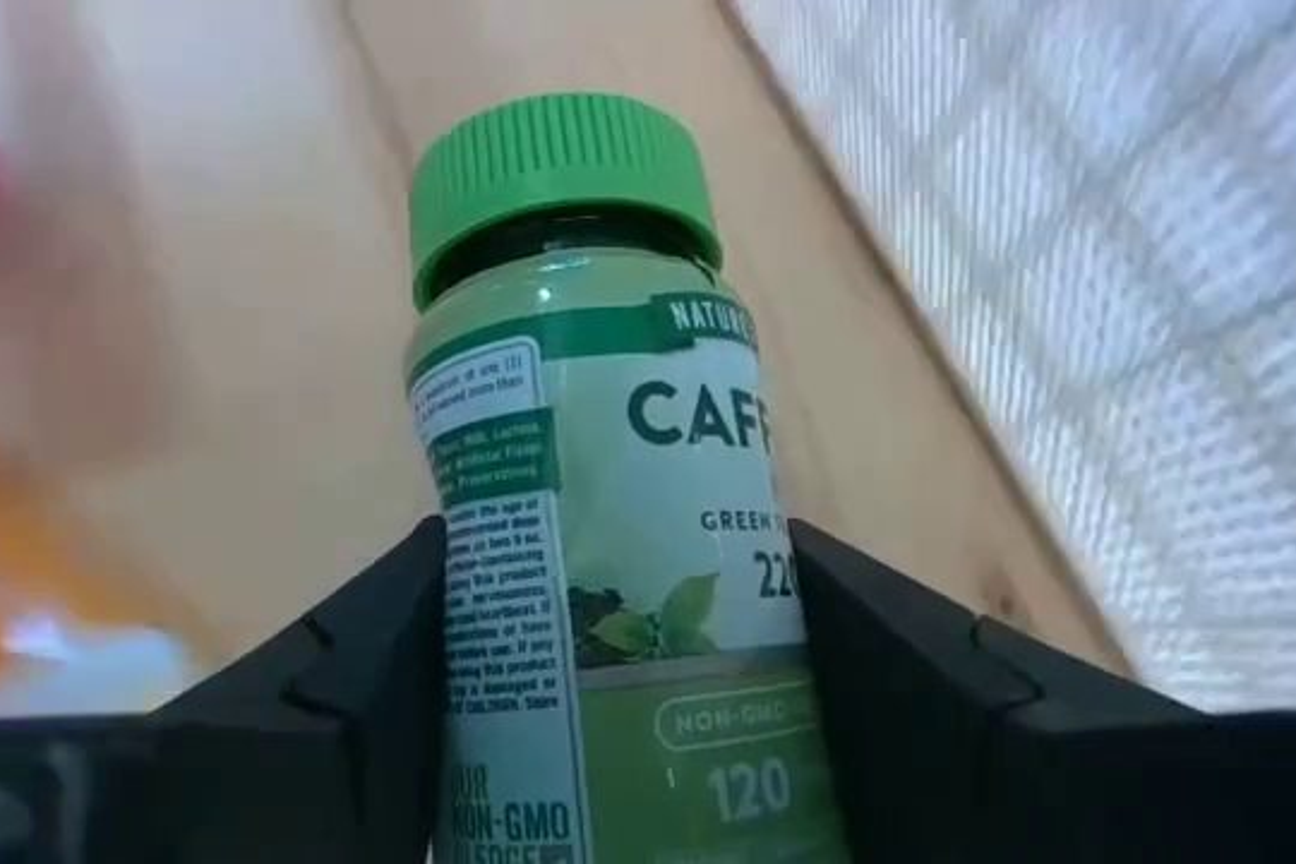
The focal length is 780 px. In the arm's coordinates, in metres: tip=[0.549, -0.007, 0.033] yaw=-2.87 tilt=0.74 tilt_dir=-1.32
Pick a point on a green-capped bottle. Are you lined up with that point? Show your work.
Green-capped bottle: at (601, 505)
Going straight down, the gripper lands at: (638, 566)
Error right in the picture ≈ -0.007 m
Error up in the picture ≈ 0.001 m
Picture right, in the arm's axes = (cos(yaw), sin(yaw)) = (cos(-2.87), sin(-2.87)) = (-0.963, -0.268)
Picture up, in the arm's axes = (-sin(yaw), cos(yaw)) = (0.268, -0.963)
Move = error right * picture right + error up * picture up = -0.007 * (-0.963, -0.268) + 0.001 * (0.268, -0.963) = (0.007, 0.001) m
New position = tip + move = (0.549, -0.007) + (0.007, 0.001) = (0.556, -0.006) m
Distance to move = sqrt(0.007^2 + 0.001^2) = 0.007 m
Lined up (within 0.02 m)? 0.007 < 0.02, so yes
